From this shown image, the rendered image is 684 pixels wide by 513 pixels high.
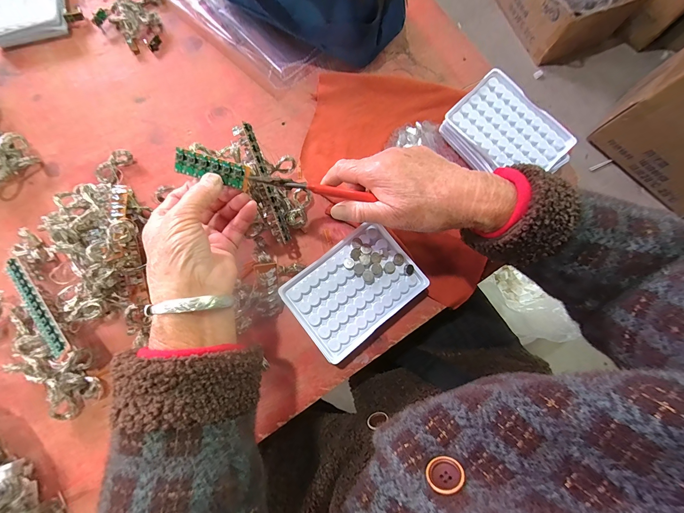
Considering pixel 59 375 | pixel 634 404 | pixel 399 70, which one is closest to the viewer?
pixel 634 404

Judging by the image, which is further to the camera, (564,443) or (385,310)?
(385,310)

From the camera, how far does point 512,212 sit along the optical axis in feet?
0.766

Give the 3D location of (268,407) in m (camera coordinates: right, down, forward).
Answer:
(-0.077, 0.157, 0.306)

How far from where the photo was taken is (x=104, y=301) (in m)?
0.312

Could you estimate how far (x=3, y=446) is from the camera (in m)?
0.289

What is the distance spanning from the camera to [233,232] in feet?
0.898

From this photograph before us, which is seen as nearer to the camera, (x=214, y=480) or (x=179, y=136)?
(x=214, y=480)

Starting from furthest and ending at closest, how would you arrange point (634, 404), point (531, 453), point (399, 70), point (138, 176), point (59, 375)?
point (399, 70)
point (138, 176)
point (59, 375)
point (531, 453)
point (634, 404)

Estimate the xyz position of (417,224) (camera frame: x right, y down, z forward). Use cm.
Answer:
(6.4, -2.7, 25.1)

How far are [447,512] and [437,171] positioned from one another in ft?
0.762

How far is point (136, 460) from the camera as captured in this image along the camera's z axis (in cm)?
17.6

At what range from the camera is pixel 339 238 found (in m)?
0.340

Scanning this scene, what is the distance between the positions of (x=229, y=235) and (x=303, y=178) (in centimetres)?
12.3

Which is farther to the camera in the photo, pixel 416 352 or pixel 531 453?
pixel 416 352

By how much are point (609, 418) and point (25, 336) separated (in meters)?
0.484

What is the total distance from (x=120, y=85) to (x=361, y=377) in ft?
1.612

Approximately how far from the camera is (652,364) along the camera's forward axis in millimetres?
218

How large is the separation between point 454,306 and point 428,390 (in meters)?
0.098

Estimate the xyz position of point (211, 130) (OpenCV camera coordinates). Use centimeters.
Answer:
(-16.0, -15.5, 36.0)

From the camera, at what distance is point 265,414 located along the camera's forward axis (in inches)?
11.98

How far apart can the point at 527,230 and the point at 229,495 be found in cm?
27.8

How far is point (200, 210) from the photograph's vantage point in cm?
23.1
